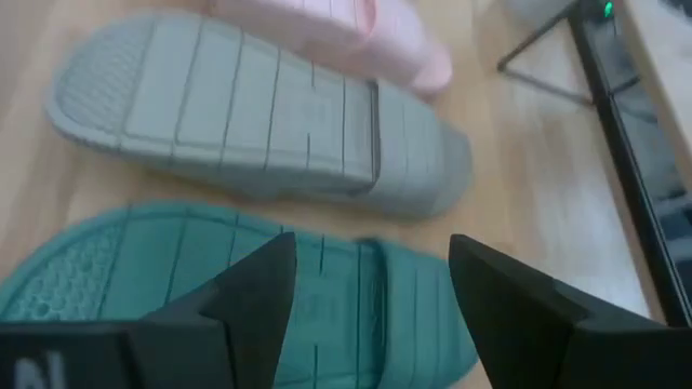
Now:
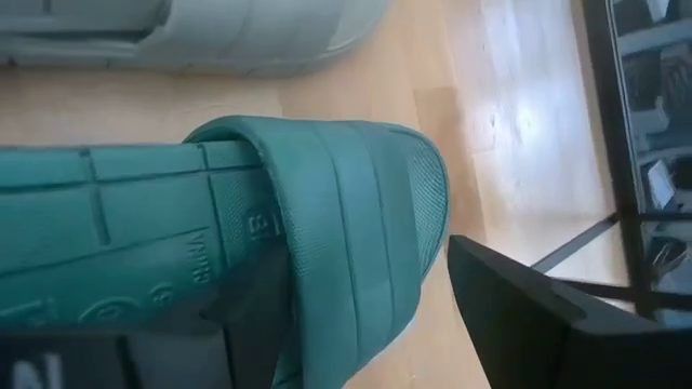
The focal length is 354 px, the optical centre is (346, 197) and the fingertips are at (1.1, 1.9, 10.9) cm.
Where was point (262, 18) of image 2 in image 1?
[406, 191]
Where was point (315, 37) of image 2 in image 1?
[425, 204]
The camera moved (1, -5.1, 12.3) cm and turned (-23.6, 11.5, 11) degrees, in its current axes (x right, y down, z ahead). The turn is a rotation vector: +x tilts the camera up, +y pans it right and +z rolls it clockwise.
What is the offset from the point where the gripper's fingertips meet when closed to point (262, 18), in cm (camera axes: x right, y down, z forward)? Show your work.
In image 1: (406, 191)
Lens distortion: small
Without the rotation = (406, 191) rotated by (23.6, -11.5, -11) degrees = (319, 31)
Disparity in x = 319 − 262 = 57 px
Pixels from centre = 319 − 346 = -27 px
Depth = (focal length × move right − pixels from centre × move ahead) ÷ disparity = (354 × 1 − (-27) × 12.3) ÷ 57 = (354 − (-332.1)) ÷ 57 = 686.1 ÷ 57 = 12.0 cm
Right of the camera = (x − centre x) × depth ÷ focal length = (262 − 346) × 12.0 ÷ 354 = -2.8 cm
Down from the camera = (y − centre y) × depth ÷ focal length = (18 − 197) × 12.0 ÷ 354 = -6.1 cm
From the fingertips = (right, down, depth) − fingertips = (-2.8, -6.1, 12.0) − (1.1, 1.9, 10.9) = (-3.9, -8.0, 1.1) cm
Between the fingers? no
